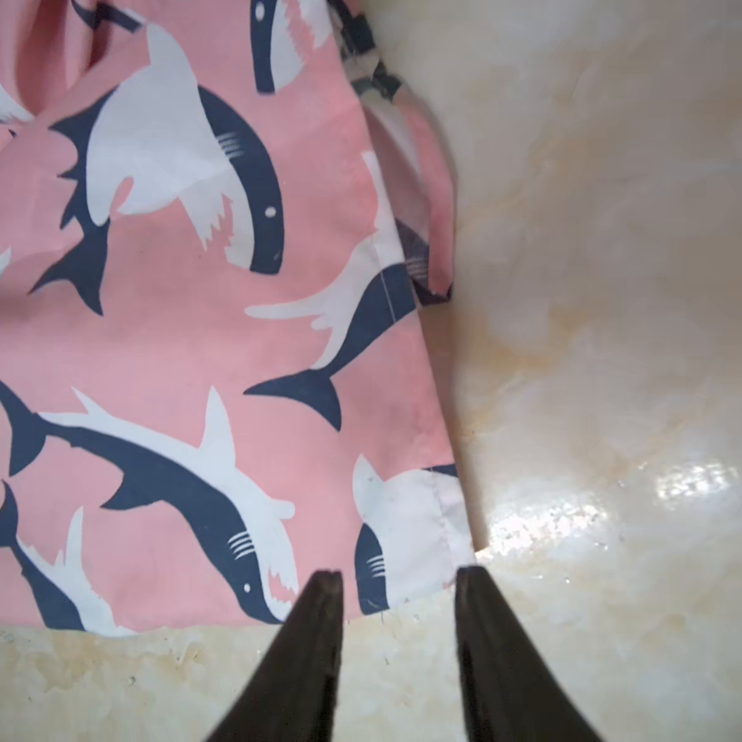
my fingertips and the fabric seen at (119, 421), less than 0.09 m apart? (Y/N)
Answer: N
